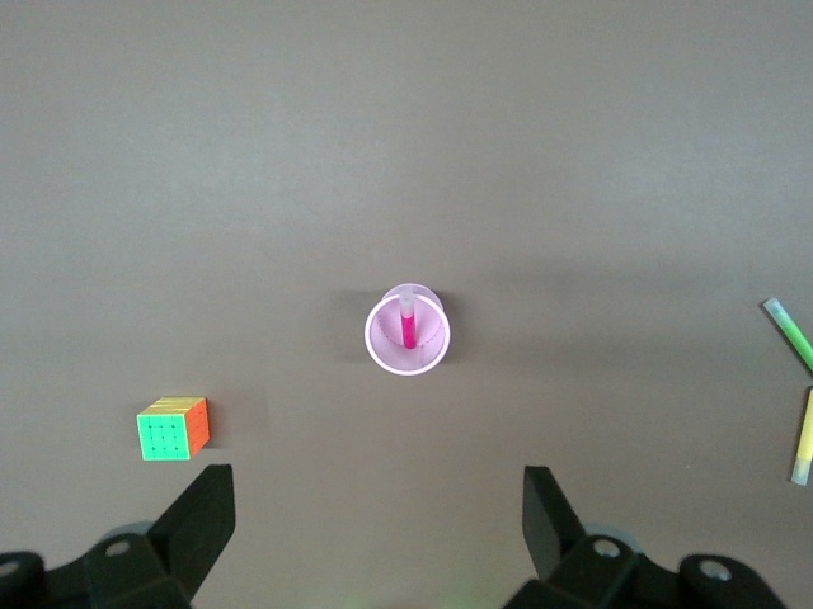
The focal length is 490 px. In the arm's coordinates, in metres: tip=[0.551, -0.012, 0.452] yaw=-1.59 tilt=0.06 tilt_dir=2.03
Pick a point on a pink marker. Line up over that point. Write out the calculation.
Pink marker: at (408, 297)
Going straight down, the gripper lands at: (421, 318)
Error right in the picture ≈ -0.011 m
Error up in the picture ≈ 0.035 m
Picture right, in the arm's axes = (cos(yaw), sin(yaw)) = (cos(-1.59), sin(-1.59)) = (-0.019, -1.000)
Picture up, in the arm's axes = (-sin(yaw), cos(yaw)) = (1.000, -0.019)
Move = error right × picture right + error up × picture up = -0.011 × (-0.019, -1.000) + 0.035 × (1.000, -0.019) = (0.035, 0.010) m
Target = tip + move = (0.551, -0.012) + (0.035, 0.010) = (0.586, -0.002) m
Length of the move = √(0.035² + 0.010²) = 0.036 m
Lined up already (within 0.02 m)? 0.036 ≥ 0.02, so no
